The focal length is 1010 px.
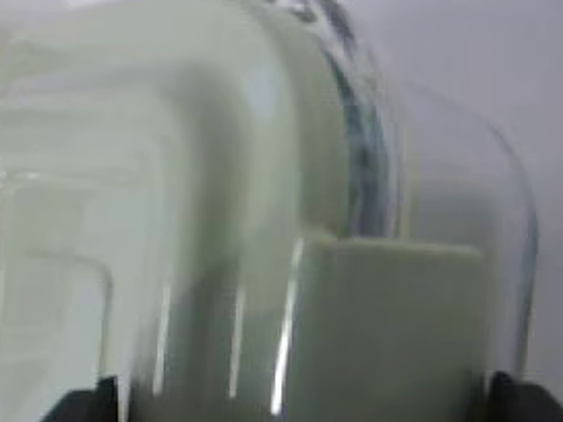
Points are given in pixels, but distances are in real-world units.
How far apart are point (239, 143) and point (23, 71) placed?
6.1cm

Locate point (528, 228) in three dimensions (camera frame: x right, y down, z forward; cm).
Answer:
(4.0, 0.3, 16.3)

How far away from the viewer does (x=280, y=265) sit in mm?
112

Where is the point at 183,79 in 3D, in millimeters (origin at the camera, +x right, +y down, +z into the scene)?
(-13, -17, 131)

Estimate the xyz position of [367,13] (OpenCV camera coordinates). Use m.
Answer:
(0.017, -0.039, 0.201)

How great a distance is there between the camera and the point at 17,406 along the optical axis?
15.8cm

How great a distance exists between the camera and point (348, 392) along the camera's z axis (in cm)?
10.8

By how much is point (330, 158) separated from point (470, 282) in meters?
0.022

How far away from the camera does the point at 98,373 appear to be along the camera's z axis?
140mm

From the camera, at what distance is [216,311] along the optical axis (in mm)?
116

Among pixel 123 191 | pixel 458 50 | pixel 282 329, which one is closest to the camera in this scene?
pixel 282 329

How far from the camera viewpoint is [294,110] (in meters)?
0.119

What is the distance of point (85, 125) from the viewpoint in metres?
0.145

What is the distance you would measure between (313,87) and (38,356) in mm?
64

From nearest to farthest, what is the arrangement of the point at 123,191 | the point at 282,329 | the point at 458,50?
1. the point at 282,329
2. the point at 123,191
3. the point at 458,50

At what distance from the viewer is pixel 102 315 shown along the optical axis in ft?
0.461

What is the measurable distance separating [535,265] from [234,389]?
70 mm

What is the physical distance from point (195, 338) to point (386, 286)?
0.075 feet

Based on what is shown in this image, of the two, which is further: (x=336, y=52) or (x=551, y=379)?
(x=551, y=379)

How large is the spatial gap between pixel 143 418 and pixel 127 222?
1.15 inches

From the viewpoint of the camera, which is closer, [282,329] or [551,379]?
[282,329]

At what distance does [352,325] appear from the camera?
0.357ft
